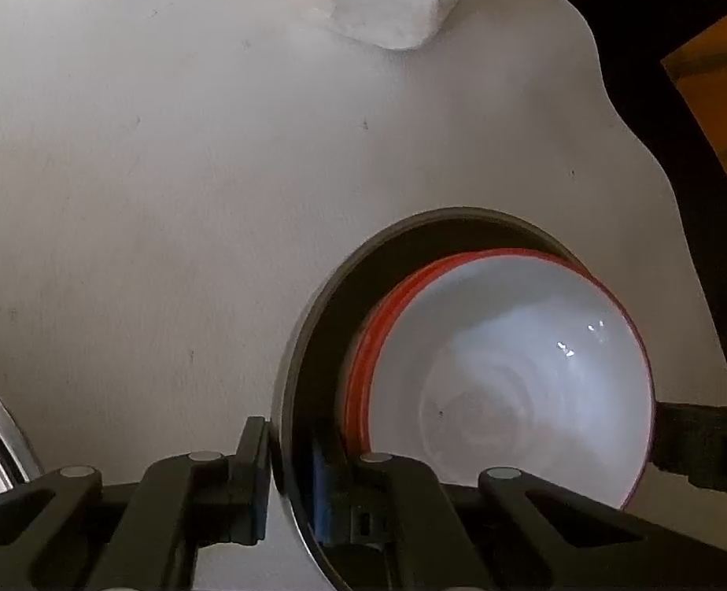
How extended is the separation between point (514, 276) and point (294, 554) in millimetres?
111

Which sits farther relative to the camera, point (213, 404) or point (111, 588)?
point (213, 404)

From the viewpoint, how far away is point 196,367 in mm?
179

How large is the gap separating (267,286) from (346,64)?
10.0 centimetres

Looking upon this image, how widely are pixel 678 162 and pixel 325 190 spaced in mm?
399

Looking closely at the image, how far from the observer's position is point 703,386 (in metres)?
0.28

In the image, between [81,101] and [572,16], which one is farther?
[572,16]

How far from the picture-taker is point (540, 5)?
286 millimetres

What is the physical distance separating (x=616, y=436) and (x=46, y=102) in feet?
0.71

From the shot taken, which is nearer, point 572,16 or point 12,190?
point 12,190

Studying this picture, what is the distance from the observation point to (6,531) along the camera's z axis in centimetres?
7.0

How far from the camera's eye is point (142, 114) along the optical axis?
0.19 meters

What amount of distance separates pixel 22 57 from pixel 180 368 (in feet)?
0.42

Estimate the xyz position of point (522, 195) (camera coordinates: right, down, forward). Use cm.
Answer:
(7.0, -4.3, 24.9)

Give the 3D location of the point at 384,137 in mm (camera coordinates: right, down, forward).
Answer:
(9, -62, 226)

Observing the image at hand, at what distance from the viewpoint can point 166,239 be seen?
0.601 feet

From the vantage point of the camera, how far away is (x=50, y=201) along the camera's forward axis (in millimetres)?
169

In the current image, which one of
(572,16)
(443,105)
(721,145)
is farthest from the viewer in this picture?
(721,145)

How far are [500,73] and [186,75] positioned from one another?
0.15 metres

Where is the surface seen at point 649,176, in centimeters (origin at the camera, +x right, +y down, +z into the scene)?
(15.9, -6.4, 29.2)

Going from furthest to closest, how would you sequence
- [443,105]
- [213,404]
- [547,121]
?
[547,121] → [443,105] → [213,404]

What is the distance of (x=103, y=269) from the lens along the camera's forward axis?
17.3cm

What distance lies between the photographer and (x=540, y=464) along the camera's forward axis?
0.17m
